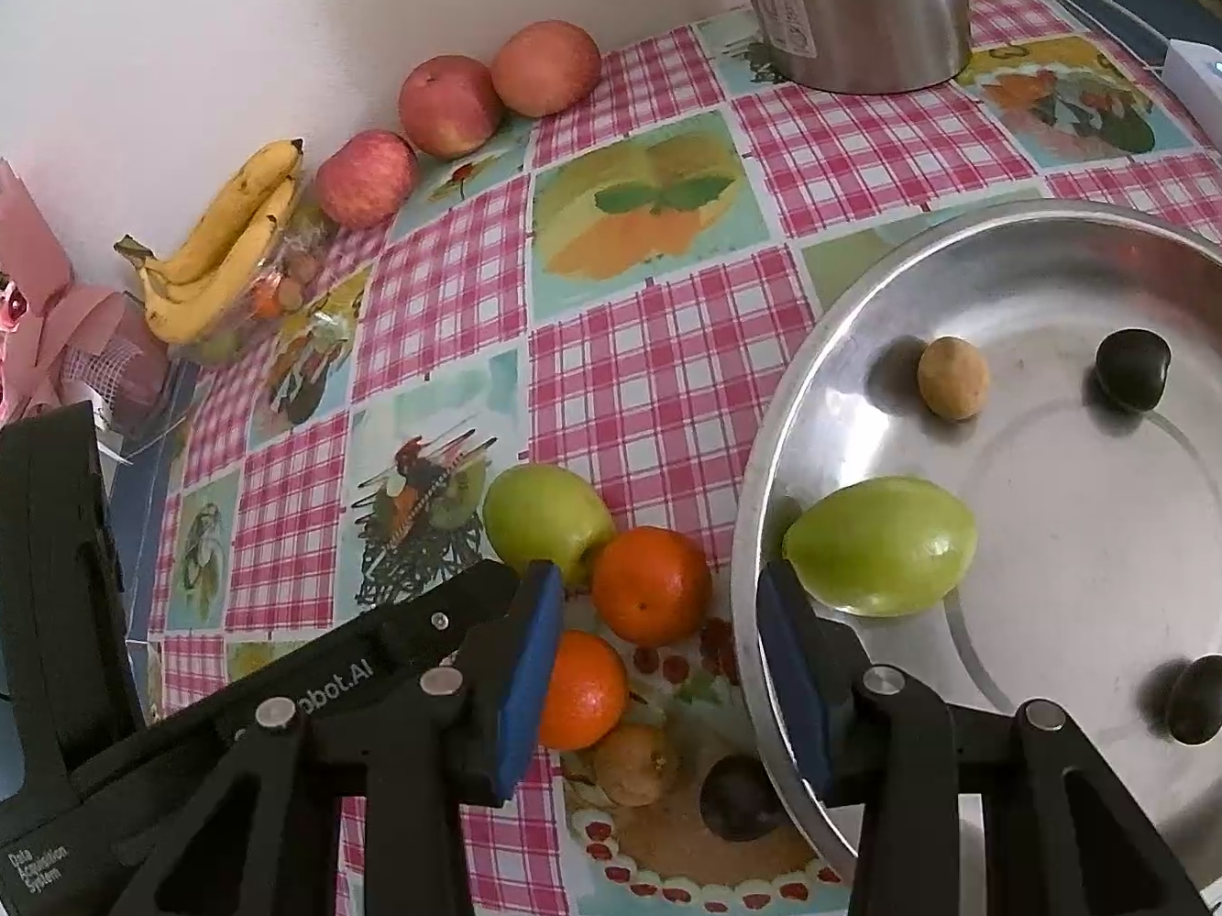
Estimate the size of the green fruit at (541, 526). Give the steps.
Real size ~ 3.7 cm
Edges: (516, 568), (573, 473)
Size in the image = sqrt((573 - 516)**2 + (568 - 473)**2) = 111 px
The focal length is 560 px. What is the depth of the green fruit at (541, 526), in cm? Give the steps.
Depth = focal length * real size / size in the image = 560 * 3.7 / 111 = 18.7 cm
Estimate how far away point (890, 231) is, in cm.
20.6
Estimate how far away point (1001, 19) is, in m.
0.237
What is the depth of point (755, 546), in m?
0.147
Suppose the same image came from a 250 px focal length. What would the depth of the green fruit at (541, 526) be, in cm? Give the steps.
Depth = focal length * real size / size in the image = 250 * 3.7 / 111 = 8.3 cm
